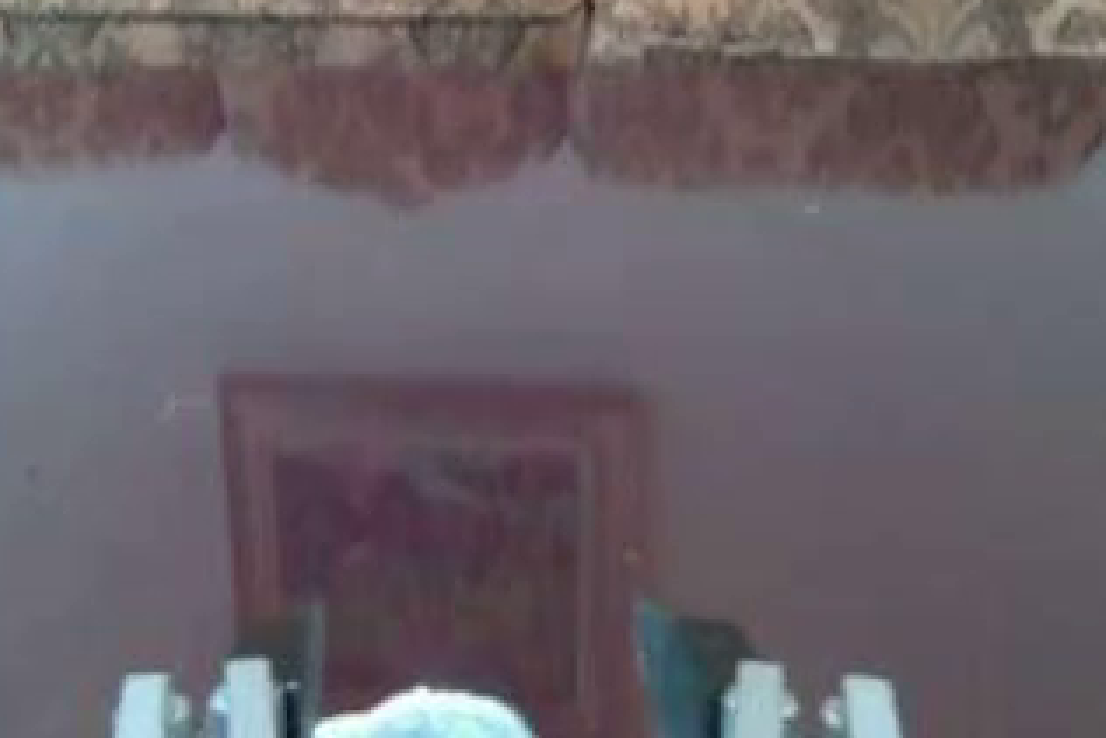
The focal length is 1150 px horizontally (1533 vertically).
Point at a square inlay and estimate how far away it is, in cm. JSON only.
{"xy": [432, 505], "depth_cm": 33.0}
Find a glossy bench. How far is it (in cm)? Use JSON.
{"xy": [1027, 477], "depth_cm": 32.7}
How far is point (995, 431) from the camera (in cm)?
34.6
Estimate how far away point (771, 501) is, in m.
0.324
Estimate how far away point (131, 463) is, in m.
0.351
